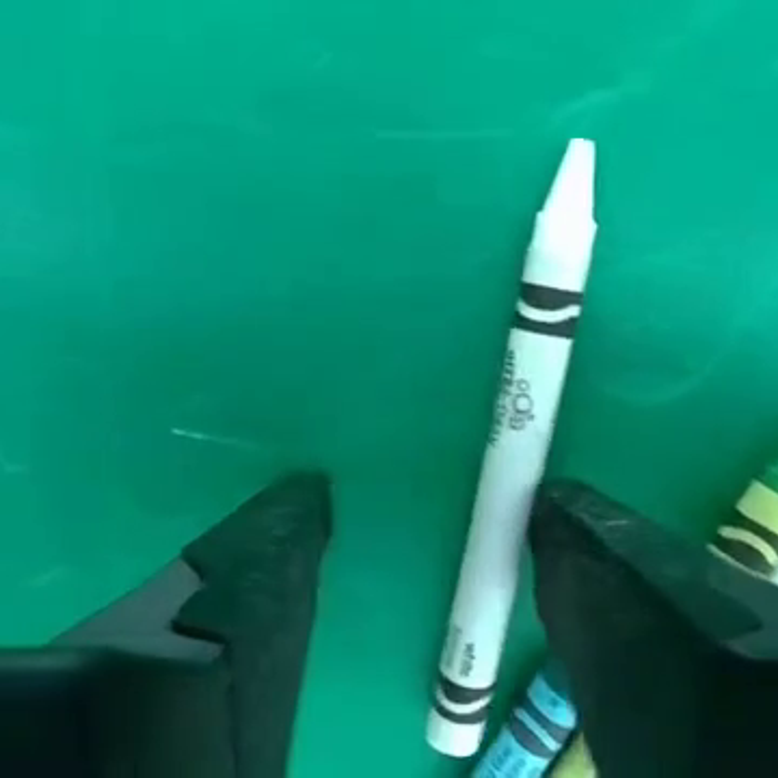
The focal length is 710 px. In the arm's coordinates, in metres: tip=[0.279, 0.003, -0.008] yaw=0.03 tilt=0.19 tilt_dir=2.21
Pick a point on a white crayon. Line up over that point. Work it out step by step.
White crayon: pixel (513, 411)
Spot straight below the gripper: (440, 501)
Error right in the image ≈ 0.010 m
Error up in the image ≈ 0.015 m
Image right, in the arm's axes = (cos(yaw), sin(yaw)) = (cos(0.03), sin(0.03)) = (1.000, 0.030)
Image up, in the arm's axes = (-sin(yaw), cos(yaw)) = (-0.030, 1.000)
Move = error right · image right + error up · image up = 0.010 · (1.000, 0.030) + 0.015 · (-0.030, 1.000) = (0.010, 0.015) m
New position = tip + move = (0.279, 0.003) + (0.010, 0.015) = (0.289, 0.018) m
Distance to move = √(0.010² + 0.015²) = 0.018 m
Already lined up (within 0.02 m)? 0.018 < 0.02, so yes
